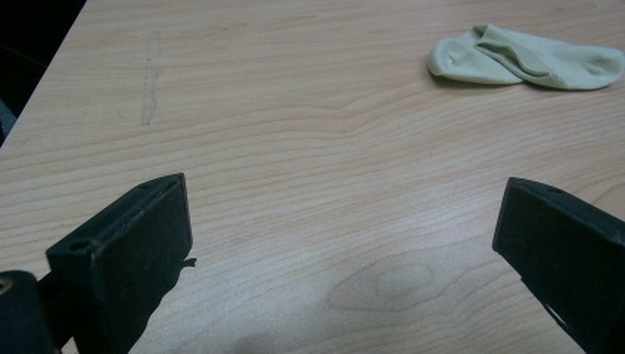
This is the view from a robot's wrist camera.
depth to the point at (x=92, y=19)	0.324 m
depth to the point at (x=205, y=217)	0.149 m
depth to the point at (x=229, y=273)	0.129 m
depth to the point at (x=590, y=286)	0.063 m
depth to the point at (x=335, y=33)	0.294 m
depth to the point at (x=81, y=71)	0.249 m
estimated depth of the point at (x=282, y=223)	0.146 m
